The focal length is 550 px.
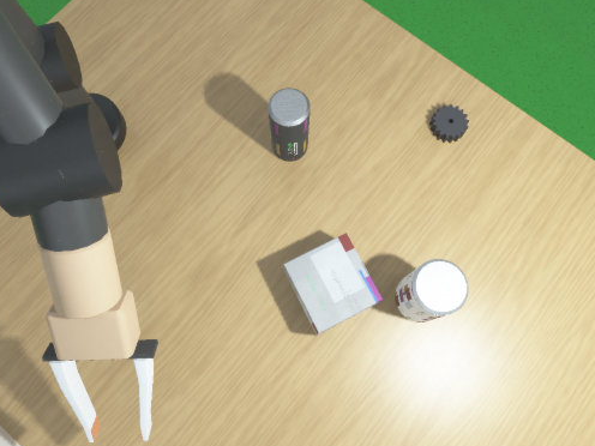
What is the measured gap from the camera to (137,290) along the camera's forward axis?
30.08 inches

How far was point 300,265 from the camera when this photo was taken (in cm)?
71.1

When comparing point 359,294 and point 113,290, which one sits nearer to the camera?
point 113,290

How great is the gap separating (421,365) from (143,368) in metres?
0.37

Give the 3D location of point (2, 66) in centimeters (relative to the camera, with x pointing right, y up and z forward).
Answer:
(-21.2, 11.3, 39.6)

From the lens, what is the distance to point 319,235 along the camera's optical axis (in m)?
0.78

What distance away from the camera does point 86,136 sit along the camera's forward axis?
1.366ft

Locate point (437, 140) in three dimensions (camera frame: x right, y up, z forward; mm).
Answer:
(208, 122, 820)

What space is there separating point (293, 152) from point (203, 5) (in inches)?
12.03

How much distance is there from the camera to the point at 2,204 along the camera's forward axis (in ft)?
1.39

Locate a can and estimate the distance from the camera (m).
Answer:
(289, 124), 0.683 m

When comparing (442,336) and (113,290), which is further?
(442,336)

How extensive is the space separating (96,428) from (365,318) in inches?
14.02

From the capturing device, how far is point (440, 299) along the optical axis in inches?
25.27

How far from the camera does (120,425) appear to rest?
2.369ft

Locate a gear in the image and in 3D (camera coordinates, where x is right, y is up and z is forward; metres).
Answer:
(449, 124), at (0.221, 0.144, 0.804)

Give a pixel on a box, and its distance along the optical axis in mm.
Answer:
[331, 283], 706 mm

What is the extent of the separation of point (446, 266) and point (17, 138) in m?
0.47

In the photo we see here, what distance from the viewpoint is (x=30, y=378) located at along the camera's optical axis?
2.413 ft
